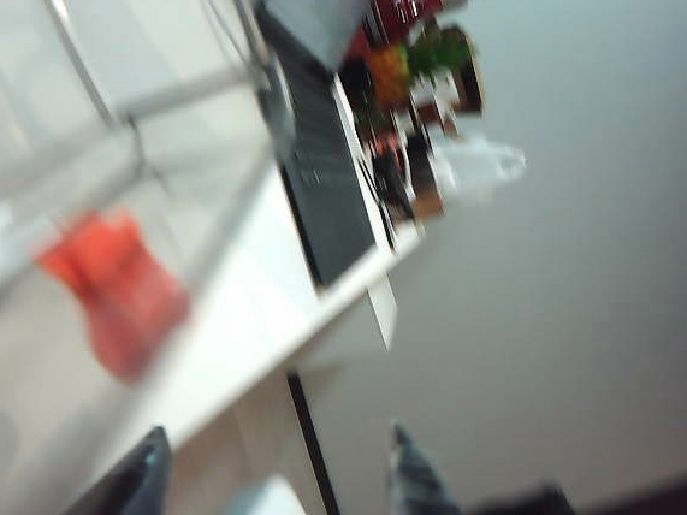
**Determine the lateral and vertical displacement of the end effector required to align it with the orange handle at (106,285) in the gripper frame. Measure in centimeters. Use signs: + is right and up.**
(-6.9, -3.0)

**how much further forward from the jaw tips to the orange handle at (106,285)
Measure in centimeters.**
9.0

